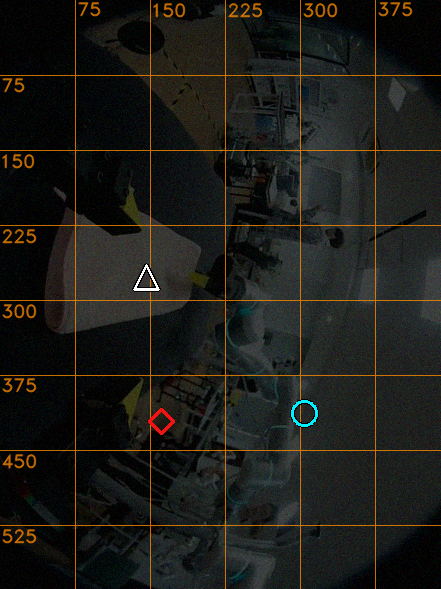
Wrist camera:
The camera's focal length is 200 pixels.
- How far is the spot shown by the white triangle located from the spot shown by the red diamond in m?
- roughly 3.07 meters
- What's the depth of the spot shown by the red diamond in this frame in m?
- roughly 2.61 meters
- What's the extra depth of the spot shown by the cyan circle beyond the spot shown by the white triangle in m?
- roughly 2.44 meters
